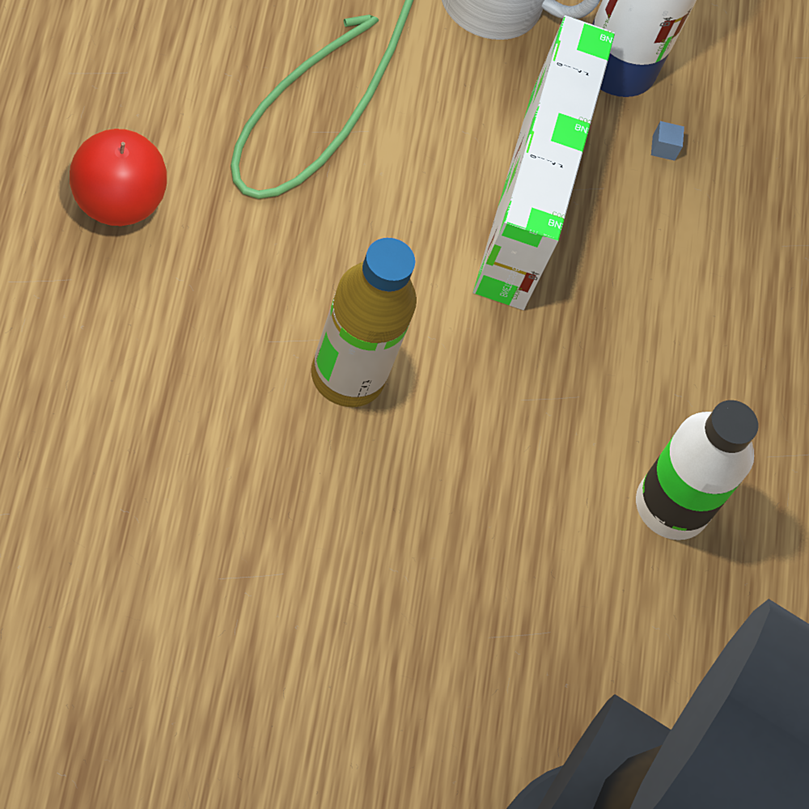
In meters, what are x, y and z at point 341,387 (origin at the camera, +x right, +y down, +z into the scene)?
(-0.040, -0.011, 1.332)

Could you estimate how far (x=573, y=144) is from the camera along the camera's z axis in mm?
1371

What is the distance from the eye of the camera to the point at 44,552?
1.26m

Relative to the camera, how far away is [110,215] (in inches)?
53.00

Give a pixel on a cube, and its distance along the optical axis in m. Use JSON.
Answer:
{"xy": [667, 141], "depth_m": 1.483}

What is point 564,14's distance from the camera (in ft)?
4.93

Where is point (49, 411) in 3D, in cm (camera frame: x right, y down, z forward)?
(-22.5, 0.4, 130.9)

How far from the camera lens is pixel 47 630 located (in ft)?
4.07

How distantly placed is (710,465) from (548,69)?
309 mm

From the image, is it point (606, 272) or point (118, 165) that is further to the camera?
point (606, 272)

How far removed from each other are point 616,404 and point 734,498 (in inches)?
3.98

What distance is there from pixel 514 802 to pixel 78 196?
48.1 centimetres

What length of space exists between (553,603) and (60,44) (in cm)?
52.0

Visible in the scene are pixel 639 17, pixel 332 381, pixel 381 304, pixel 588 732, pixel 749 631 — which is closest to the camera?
pixel 749 631

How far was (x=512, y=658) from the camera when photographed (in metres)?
1.29

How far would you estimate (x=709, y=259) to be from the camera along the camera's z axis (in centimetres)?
146.5

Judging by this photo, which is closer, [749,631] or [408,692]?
[749,631]

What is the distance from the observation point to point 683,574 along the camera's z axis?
1345mm
